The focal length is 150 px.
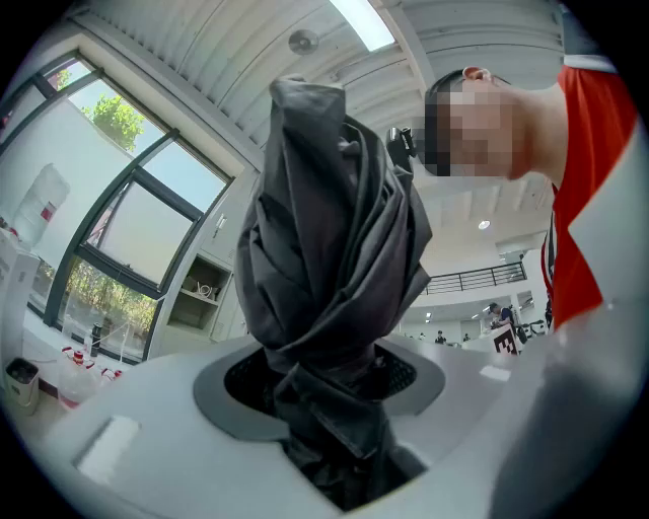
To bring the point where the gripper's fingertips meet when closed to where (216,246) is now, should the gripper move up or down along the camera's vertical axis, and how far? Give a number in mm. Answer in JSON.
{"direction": "up", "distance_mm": 120}

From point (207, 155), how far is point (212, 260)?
59.64 inches

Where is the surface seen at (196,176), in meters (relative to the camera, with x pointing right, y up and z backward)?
(-1.416, 0.907, -1.301)

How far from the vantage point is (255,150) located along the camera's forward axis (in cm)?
149.8

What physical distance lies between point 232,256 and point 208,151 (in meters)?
1.473

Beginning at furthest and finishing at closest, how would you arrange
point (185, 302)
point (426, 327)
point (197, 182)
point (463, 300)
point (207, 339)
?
point (426, 327)
point (463, 300)
point (197, 182)
point (185, 302)
point (207, 339)

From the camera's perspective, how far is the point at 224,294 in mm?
812

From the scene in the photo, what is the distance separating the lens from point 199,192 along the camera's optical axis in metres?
1.332

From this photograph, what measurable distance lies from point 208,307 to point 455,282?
26.273ft

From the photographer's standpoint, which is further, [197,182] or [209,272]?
[197,182]

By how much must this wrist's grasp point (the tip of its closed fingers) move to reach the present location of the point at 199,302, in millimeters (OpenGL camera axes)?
(-963, -293, -860)

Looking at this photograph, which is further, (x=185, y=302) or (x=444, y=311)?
(x=444, y=311)

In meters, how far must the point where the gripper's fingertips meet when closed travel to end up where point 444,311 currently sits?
7.862

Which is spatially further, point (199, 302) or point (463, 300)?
point (463, 300)

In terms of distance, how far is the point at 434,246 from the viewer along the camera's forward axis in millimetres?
5094

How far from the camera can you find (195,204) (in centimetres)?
128.7

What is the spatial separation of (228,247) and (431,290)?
7378mm

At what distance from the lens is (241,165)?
1476 mm

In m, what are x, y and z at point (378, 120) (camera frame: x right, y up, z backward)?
(0.602, 1.493, -1.268)

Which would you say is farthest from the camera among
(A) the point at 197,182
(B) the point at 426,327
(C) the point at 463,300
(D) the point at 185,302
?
(B) the point at 426,327

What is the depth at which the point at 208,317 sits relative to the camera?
0.860 m

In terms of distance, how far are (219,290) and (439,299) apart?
7362 millimetres

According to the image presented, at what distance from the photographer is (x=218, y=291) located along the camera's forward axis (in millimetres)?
914

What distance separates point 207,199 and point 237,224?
94.8 centimetres

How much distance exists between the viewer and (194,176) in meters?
1.282

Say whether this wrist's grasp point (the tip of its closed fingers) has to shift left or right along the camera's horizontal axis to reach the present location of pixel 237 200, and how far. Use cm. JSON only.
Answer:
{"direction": "left", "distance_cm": 60.9}

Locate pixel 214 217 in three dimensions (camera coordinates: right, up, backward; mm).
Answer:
(-670, 250, -815)
